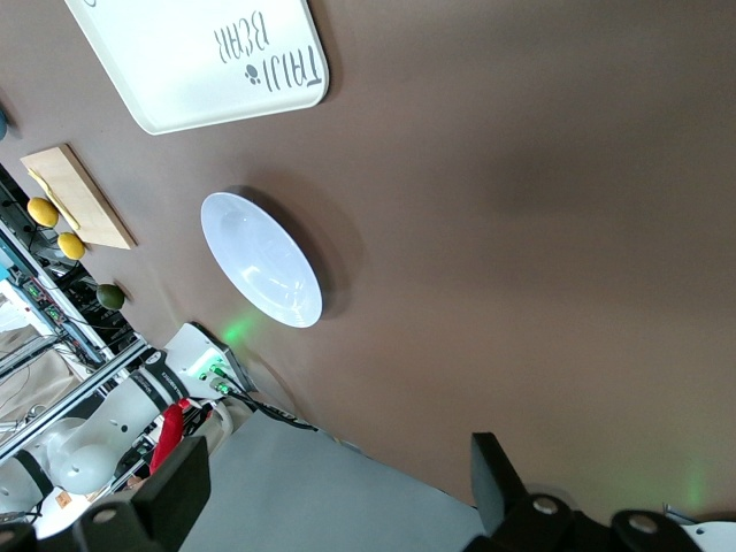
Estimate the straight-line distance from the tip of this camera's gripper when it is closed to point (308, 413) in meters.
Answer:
0.860

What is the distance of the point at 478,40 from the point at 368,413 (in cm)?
62.8

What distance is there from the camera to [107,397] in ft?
3.113

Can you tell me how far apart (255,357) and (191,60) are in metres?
0.638

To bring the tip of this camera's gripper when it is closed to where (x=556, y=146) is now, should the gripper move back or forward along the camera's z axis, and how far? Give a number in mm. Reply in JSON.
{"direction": "forward", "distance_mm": 140}

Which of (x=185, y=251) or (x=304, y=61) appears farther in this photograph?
(x=185, y=251)

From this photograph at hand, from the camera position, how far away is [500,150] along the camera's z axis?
1.082 feet

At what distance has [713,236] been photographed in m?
0.277

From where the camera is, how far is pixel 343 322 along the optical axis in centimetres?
63.2

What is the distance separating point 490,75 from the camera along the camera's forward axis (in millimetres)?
301

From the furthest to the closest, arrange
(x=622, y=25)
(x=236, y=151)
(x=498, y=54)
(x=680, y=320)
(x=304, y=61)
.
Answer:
(x=236, y=151), (x=304, y=61), (x=680, y=320), (x=498, y=54), (x=622, y=25)

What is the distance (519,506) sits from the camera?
10.7 centimetres

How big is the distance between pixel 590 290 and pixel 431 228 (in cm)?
14.6

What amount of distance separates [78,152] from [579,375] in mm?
948

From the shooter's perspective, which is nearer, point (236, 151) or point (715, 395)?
point (715, 395)

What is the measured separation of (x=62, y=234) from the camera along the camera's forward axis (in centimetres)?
125.0

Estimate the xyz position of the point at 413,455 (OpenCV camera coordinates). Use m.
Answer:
(0.074, 0.309, 0.769)

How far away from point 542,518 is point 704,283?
0.277 m

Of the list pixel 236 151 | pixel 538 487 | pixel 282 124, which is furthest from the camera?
pixel 538 487

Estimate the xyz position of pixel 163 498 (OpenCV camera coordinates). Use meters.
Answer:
(-0.054, 0.058, 0.115)

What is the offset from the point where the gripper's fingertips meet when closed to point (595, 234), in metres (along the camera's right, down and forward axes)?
(0.175, -0.092, 0.160)

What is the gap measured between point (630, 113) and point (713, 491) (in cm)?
36.3

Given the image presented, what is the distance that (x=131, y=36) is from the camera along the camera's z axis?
1.693ft

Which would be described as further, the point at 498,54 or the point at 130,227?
the point at 130,227

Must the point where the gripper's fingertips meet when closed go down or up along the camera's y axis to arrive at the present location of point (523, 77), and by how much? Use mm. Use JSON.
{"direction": "up", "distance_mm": 191}

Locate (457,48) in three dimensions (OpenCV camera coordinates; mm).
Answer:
(59, -157, 304)

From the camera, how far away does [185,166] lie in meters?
0.633
